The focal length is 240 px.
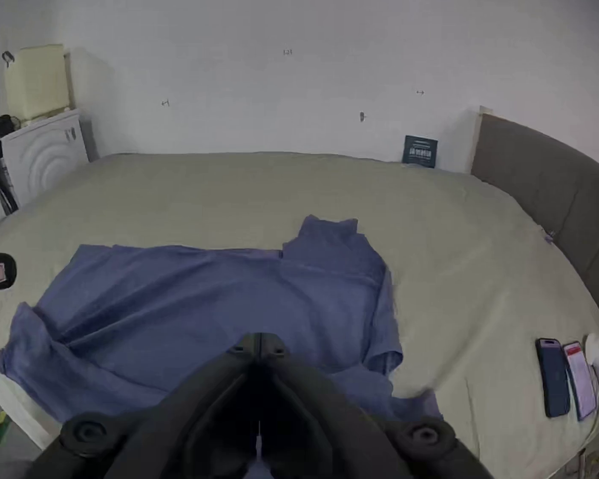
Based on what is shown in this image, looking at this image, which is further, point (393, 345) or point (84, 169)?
point (84, 169)

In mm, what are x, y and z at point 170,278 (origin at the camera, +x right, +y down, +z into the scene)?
(-206, 65, 348)

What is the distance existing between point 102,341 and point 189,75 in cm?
118.1

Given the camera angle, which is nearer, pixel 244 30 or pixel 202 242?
pixel 202 242

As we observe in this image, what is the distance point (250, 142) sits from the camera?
109.0 cm

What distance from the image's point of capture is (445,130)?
3.205 ft

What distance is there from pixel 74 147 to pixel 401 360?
66.64 inches

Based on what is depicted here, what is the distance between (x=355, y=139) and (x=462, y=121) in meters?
0.57

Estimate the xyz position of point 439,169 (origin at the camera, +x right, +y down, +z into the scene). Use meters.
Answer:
(0.724, -0.344, 1.083)

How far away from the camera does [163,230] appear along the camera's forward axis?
0.47 meters

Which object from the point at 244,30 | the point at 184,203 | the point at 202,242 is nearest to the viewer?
the point at 202,242

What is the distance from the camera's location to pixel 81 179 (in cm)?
73.9

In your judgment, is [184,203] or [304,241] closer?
[304,241]

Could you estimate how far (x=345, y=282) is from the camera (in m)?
0.37

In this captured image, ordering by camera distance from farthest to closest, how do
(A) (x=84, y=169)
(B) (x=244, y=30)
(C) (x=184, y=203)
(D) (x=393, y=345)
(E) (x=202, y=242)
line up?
(A) (x=84, y=169) → (B) (x=244, y=30) → (C) (x=184, y=203) → (E) (x=202, y=242) → (D) (x=393, y=345)

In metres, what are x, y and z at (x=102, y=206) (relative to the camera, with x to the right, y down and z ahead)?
(-0.577, -0.096, 0.548)

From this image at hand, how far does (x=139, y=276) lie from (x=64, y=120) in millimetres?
1319

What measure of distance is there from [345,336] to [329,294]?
0.07 metres

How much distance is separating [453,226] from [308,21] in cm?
97.5

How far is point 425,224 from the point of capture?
0.55 metres

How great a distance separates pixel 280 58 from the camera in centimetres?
86.7

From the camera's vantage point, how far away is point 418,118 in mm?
967

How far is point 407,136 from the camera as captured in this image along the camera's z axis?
1020mm
